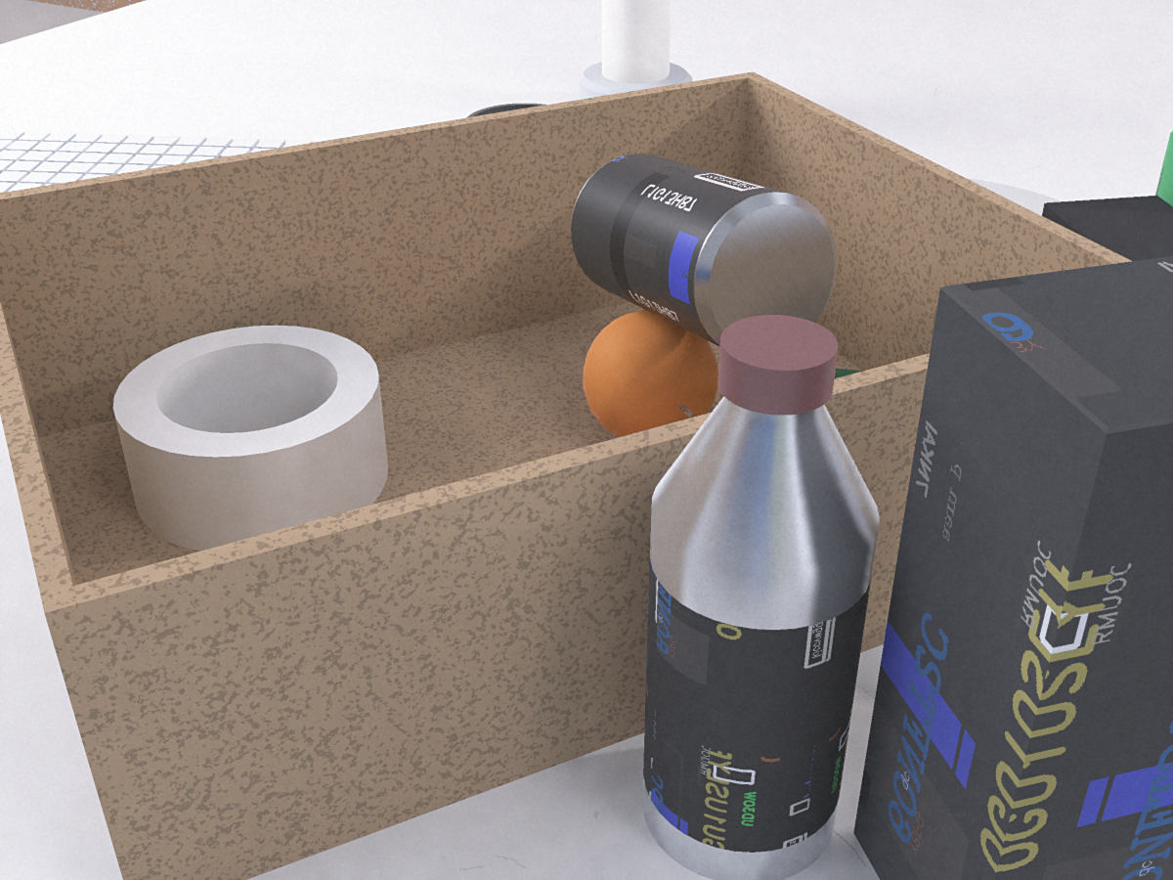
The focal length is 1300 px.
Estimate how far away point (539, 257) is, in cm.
68.9
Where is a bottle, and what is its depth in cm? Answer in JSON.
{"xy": [756, 614], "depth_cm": 34.4}
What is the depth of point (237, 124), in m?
0.990
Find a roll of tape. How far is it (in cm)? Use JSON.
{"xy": [259, 466], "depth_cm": 51.7}
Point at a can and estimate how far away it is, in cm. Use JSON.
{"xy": [701, 244], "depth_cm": 49.8}
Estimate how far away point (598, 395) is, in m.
0.580
